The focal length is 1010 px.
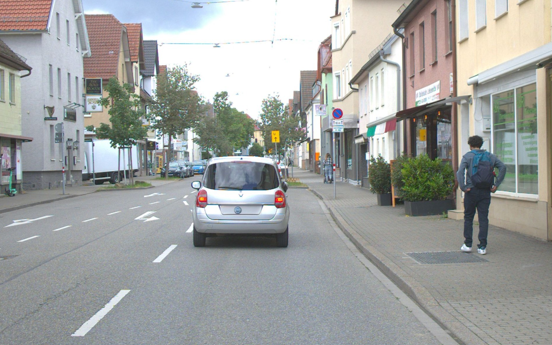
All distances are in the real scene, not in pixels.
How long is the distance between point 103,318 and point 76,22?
164ft

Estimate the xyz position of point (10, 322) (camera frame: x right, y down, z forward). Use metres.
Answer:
(-2.45, 1.37, 9.26)

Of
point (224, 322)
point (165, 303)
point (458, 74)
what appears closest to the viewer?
point (224, 322)

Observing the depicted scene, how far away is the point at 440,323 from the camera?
30.9 feet

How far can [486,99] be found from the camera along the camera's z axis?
21.1 meters

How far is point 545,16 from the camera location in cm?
1627

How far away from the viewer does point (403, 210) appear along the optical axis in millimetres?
27281

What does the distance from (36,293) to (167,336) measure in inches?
128

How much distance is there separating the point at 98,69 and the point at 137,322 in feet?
217

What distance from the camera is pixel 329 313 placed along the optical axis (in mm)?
10097

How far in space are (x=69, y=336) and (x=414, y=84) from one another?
2415cm

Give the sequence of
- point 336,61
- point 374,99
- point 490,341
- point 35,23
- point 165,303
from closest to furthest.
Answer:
point 490,341, point 165,303, point 374,99, point 35,23, point 336,61

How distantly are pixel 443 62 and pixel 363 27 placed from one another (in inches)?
1023

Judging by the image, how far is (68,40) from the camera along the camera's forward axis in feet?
179

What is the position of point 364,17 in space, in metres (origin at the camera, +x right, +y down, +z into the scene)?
(4.56, -7.98, 52.29)

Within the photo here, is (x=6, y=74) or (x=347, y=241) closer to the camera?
(x=347, y=241)

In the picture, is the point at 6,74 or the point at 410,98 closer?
the point at 410,98

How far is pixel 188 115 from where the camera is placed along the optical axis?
7791cm

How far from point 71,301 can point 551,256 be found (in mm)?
7029

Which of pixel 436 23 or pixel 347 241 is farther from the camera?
pixel 436 23

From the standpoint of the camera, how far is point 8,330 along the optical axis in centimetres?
898

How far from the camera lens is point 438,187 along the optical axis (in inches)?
939

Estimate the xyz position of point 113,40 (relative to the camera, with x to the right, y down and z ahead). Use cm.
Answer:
(-1227, -992, 7610)
